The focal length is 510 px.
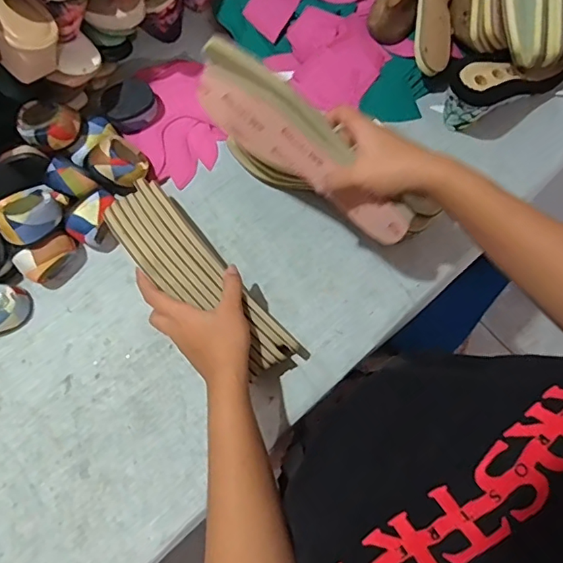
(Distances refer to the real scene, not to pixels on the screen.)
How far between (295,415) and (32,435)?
0.28m

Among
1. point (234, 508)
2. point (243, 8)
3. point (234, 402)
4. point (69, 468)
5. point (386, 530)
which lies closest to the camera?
point (386, 530)

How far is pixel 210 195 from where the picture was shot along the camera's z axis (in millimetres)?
611

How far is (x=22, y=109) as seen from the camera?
1.789 ft

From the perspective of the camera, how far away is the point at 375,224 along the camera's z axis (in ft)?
1.52

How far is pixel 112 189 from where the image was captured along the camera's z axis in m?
0.58

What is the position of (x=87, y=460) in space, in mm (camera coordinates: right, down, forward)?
(-201, 184, 548)

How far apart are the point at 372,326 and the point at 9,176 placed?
0.42 m

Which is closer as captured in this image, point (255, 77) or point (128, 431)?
point (255, 77)

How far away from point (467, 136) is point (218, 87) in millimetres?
328

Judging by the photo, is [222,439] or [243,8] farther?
[243,8]

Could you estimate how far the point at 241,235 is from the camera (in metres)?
0.59

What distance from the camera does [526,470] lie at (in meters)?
0.21

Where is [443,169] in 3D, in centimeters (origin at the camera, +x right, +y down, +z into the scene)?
(12.8, -8.8, 38.9)

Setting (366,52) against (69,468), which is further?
(366,52)

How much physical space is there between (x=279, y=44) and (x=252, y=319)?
35.1 cm

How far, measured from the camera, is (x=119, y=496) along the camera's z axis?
0.54m

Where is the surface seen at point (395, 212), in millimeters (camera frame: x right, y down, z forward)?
(99, -60, 435)

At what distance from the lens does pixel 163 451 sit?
1.800 ft

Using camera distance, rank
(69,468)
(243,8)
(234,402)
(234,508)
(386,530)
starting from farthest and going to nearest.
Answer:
(243,8) → (69,468) → (234,402) → (234,508) → (386,530)

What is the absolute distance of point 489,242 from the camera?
15.54 inches

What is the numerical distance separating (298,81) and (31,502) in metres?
0.56

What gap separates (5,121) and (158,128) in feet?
0.54
